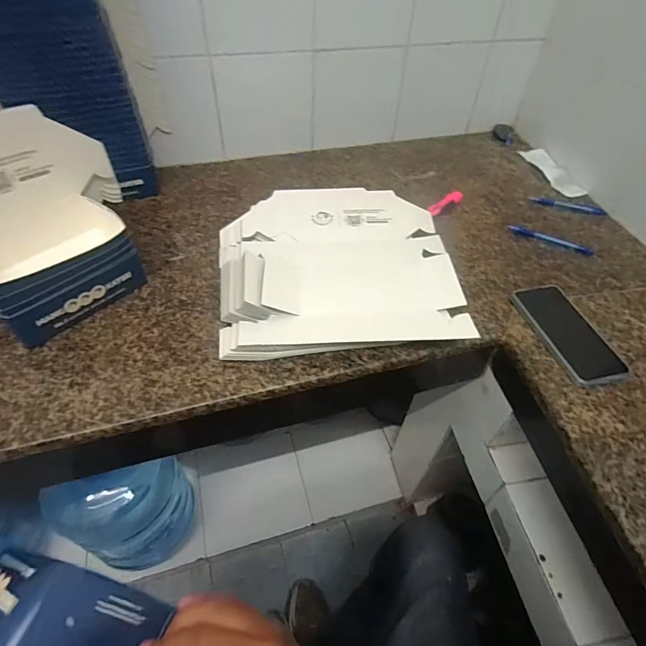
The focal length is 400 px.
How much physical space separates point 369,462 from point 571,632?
2.523 ft

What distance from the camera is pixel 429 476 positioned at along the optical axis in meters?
1.007

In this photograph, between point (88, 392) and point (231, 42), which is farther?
point (231, 42)

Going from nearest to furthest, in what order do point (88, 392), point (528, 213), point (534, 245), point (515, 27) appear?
point (88, 392)
point (534, 245)
point (528, 213)
point (515, 27)

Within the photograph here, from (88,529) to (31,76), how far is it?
2.760 feet

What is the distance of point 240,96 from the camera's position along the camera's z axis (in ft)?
2.655

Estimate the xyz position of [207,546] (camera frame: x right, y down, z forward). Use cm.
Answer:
(-31.5, 61.2, 109.7)

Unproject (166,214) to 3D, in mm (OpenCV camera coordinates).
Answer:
(-287, -200, 737)

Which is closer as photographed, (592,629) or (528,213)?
(592,629)

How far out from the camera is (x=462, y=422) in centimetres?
74.8

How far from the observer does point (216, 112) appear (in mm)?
814

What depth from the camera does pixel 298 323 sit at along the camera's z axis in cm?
53.7

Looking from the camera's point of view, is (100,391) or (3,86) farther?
(3,86)

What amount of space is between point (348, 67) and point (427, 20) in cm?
18.2

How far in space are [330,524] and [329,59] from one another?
1.159 metres

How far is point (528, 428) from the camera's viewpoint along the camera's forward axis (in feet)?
1.813

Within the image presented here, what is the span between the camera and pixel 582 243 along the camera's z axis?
28.47 inches

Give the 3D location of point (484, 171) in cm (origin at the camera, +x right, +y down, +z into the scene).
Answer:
(35.6, -33.3, 88.4)

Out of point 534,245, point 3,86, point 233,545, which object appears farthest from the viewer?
point 233,545

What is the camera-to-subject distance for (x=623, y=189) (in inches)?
29.94

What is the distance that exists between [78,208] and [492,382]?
67.1cm

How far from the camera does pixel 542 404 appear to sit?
1.659ft

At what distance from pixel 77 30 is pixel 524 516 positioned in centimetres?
95.4
